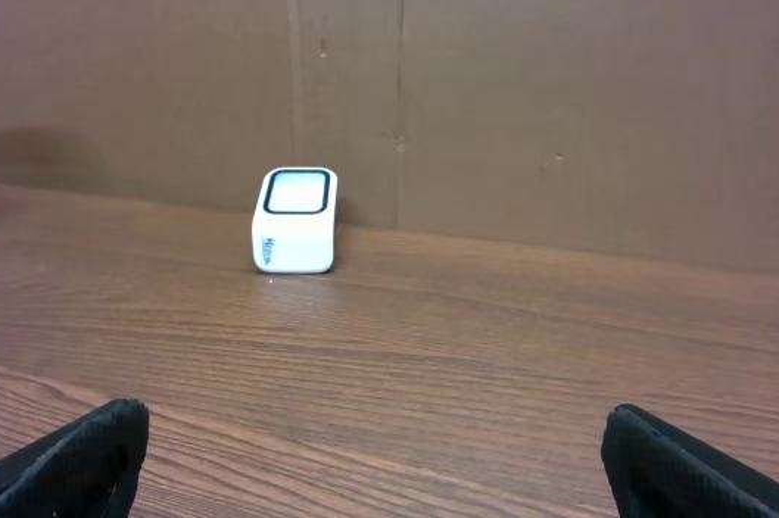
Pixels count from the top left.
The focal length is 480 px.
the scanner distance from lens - 0.52m
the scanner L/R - left
